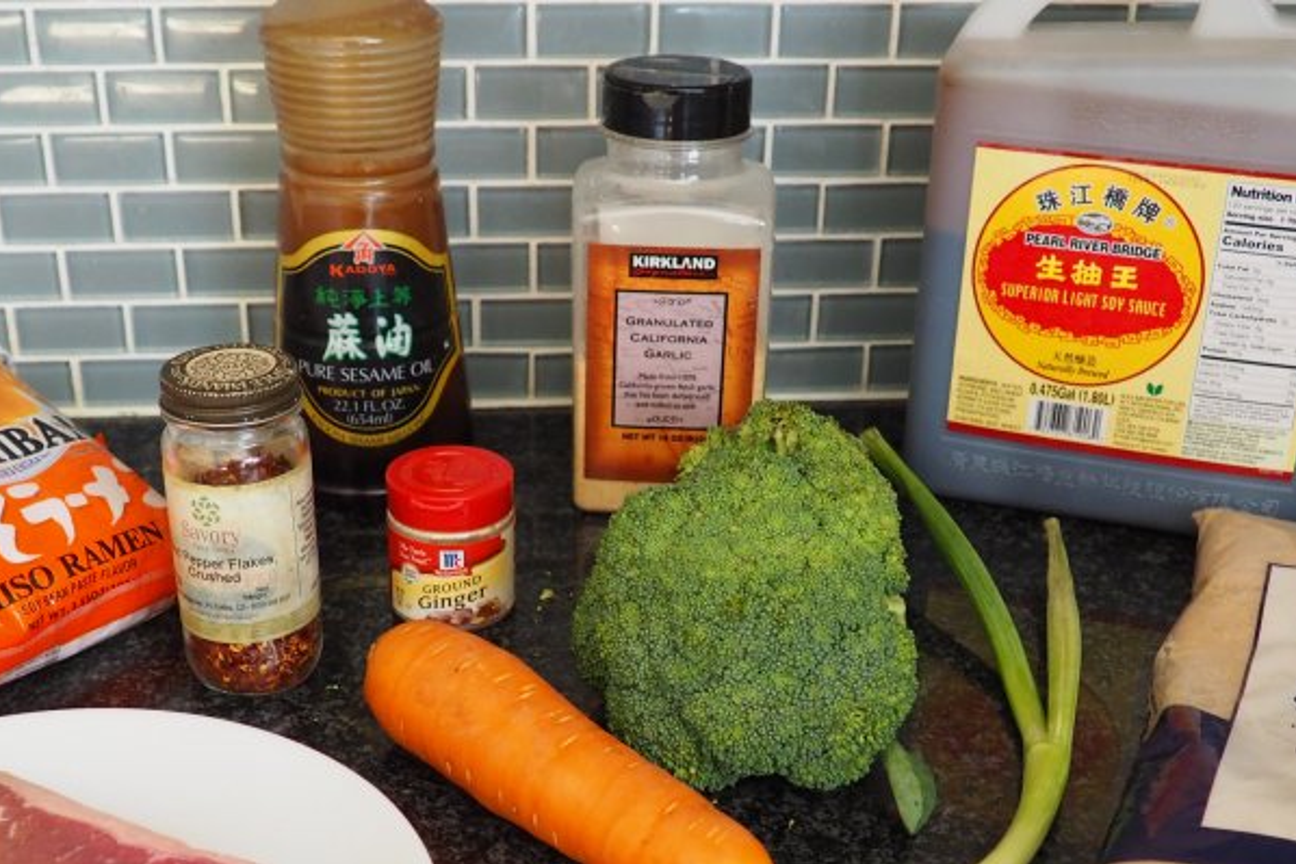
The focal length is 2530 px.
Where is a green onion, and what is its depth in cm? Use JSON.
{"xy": [1032, 732], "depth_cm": 78.7}
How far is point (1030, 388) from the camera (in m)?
0.900
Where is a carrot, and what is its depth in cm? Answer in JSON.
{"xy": [566, 776], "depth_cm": 75.2}
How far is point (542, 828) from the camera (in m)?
0.755
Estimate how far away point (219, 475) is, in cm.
79.0
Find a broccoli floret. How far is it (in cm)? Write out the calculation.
Pixel: (757, 609)
Edges: (722, 787), (796, 406)
Span in the image = sqrt((796 - 722)^2 + (787 - 406)^2) = 388 px
Physical span: about 11.8 cm
Distance from the camera = focal length * physical span / span in the image = 2530 * 11.8 / 388 = 76.9 cm
